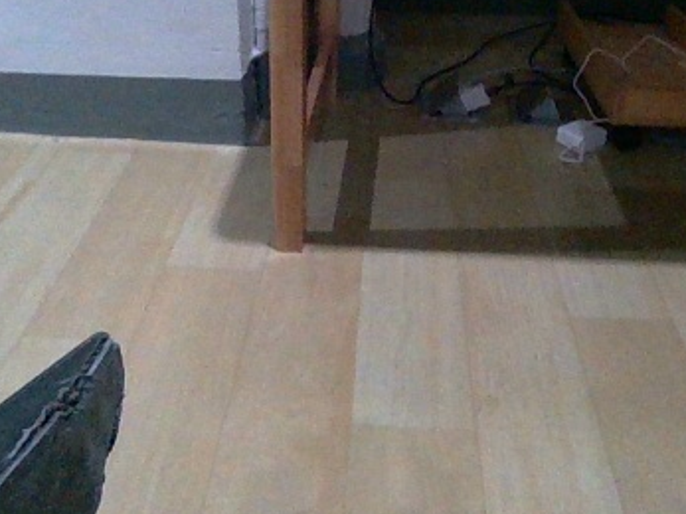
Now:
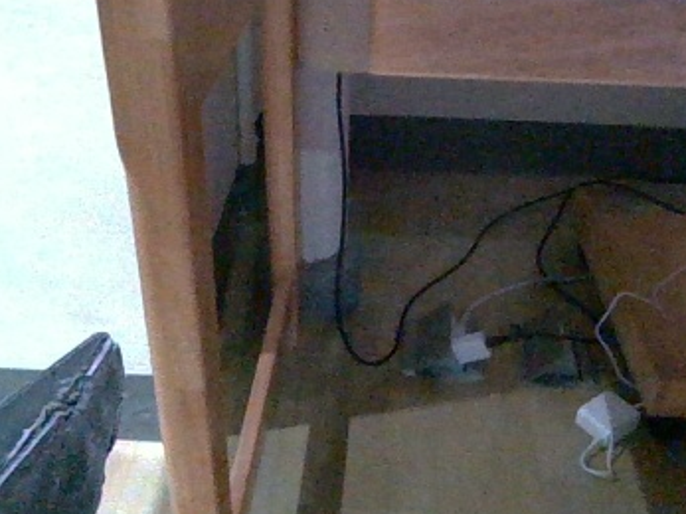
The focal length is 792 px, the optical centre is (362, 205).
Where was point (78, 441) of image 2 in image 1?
on the gripper
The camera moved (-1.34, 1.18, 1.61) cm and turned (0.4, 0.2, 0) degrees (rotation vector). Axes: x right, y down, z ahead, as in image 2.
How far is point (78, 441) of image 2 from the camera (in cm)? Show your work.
In image 1: it moves with the camera, so can't triangulate
Depth by eye ≈ 8.7 cm
